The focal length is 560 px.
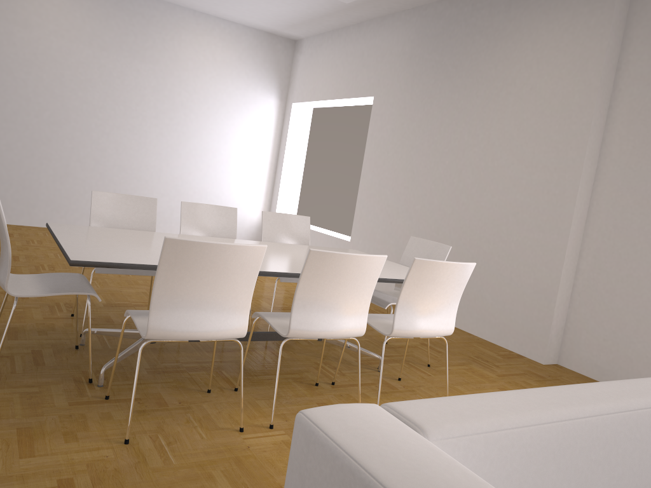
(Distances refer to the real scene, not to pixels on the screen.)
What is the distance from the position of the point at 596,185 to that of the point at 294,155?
5.57 meters

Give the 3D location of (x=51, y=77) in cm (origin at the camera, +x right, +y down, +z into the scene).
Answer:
(-374, -212, 769)

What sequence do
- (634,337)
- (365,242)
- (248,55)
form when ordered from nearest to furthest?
1. (634,337)
2. (365,242)
3. (248,55)

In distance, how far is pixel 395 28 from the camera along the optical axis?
7095 mm

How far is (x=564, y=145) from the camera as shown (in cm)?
488

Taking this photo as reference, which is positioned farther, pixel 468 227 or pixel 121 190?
pixel 121 190

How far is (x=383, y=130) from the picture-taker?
7.13 meters

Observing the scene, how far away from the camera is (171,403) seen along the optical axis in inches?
115

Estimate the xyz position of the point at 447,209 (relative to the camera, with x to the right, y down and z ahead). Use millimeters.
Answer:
(1302, -244, 6028)

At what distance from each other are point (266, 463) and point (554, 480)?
1590mm

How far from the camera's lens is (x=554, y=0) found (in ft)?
16.7

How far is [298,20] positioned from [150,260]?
621 centimetres

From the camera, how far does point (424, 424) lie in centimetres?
102

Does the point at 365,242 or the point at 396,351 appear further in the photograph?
the point at 365,242

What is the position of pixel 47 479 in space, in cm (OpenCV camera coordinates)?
(-104, 92, 210)

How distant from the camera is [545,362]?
4.86 m

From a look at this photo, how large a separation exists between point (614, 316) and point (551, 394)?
12.3 ft

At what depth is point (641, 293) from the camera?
4385mm

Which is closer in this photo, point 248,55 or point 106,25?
point 106,25

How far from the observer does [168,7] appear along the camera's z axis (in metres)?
8.33

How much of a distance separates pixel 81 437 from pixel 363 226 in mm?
5201

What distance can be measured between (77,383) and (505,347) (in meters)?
3.74

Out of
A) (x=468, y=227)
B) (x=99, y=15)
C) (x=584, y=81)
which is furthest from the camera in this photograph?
(x=99, y=15)
